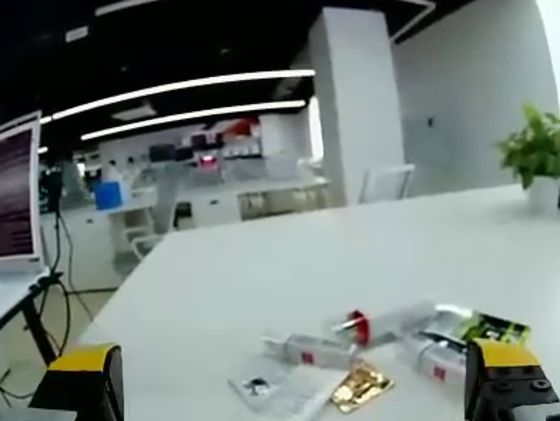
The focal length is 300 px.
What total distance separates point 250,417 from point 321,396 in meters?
0.074

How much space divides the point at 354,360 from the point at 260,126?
15.578ft

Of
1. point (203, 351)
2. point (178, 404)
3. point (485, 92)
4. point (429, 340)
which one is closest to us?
point (178, 404)

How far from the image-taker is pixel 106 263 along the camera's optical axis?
2.296 m

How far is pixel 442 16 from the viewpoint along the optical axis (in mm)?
2278

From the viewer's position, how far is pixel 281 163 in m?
3.152

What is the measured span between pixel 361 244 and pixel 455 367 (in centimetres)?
51.4

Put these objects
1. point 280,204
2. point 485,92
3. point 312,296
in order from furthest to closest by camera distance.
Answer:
1. point 280,204
2. point 485,92
3. point 312,296

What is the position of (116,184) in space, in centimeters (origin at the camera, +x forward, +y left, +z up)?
(258.1, 157.0, 25.3)

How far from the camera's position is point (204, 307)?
499mm

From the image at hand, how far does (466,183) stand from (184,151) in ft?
13.764

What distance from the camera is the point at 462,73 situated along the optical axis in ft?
7.482

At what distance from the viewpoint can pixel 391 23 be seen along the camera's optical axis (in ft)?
9.233

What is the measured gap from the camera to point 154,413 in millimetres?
248

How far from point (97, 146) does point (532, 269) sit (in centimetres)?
590.3

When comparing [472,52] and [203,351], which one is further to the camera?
[472,52]

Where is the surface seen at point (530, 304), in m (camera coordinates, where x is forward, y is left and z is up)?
(0.322, -0.381, -0.140)

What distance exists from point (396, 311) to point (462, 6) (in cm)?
308.1

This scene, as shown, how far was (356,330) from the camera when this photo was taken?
339mm

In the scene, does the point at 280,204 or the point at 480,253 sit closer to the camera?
the point at 480,253

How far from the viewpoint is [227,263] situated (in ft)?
2.379

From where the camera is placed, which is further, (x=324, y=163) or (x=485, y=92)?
(x=324, y=163)

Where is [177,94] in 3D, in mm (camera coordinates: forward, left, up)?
(4654, 1743, 1965)
